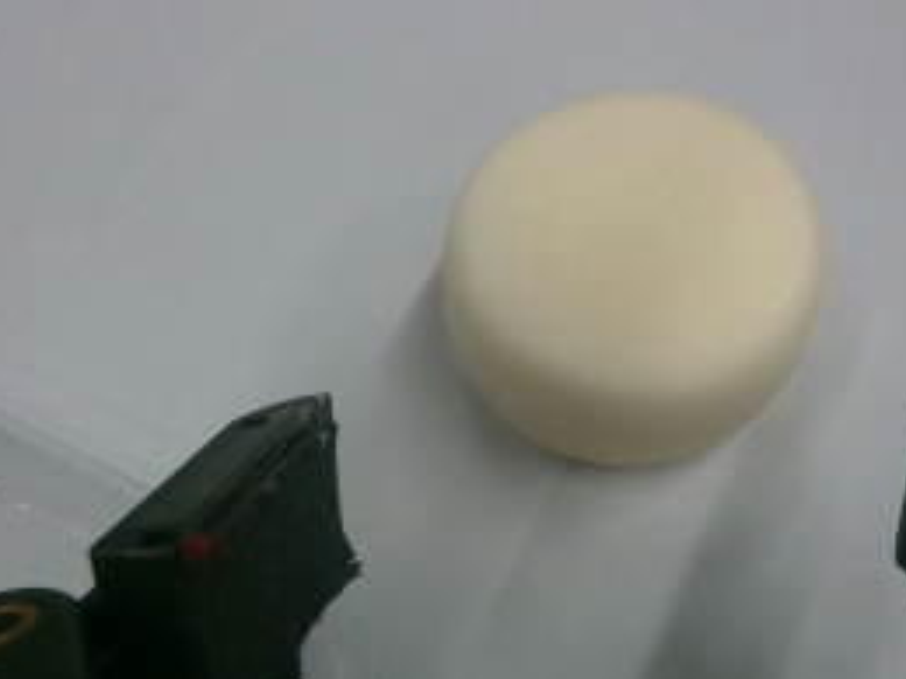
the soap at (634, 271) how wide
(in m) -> roughly 0.061 metres
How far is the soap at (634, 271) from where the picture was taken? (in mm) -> 121 millimetres or so.
